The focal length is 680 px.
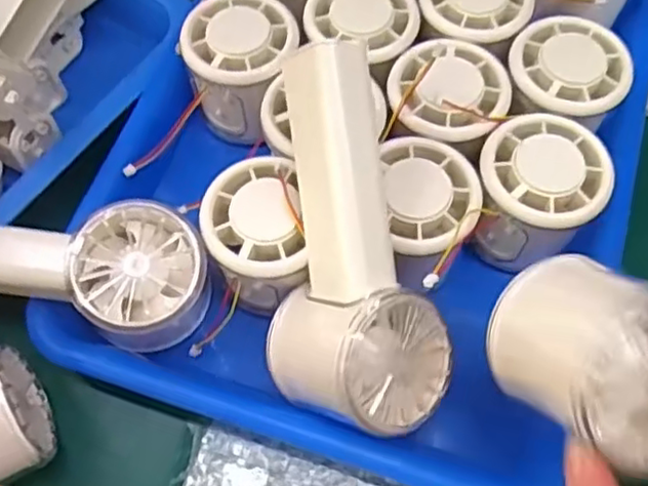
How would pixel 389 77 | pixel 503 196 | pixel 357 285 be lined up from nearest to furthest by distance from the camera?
pixel 357 285 → pixel 503 196 → pixel 389 77

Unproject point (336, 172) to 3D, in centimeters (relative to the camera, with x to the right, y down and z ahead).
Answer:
(0.5, -2.7, 26.2)

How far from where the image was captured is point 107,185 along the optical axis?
1.108 feet

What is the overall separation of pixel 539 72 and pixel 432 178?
8.0 cm

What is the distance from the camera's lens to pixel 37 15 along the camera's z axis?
1.156ft

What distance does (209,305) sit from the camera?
32.9 cm

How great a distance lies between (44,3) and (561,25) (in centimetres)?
26.2

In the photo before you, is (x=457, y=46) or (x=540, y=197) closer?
(x=540, y=197)

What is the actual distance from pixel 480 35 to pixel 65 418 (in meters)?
0.27

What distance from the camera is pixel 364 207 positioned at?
0.865 ft

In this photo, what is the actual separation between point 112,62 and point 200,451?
0.758ft

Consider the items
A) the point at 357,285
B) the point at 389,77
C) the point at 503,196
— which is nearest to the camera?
the point at 357,285

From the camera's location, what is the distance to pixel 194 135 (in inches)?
14.68

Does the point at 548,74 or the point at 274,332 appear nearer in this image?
the point at 274,332

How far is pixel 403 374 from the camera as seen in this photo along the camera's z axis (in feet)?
0.89

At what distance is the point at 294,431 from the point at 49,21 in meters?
0.25

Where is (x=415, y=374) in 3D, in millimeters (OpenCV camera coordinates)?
(37, 52, 271)

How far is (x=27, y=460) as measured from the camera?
11.21 inches

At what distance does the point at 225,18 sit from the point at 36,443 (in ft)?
0.70

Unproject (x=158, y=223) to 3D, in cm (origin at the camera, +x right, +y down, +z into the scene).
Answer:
(-7.0, -0.8, 28.8)

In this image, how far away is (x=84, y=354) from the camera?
0.31 metres

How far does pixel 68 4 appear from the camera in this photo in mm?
386
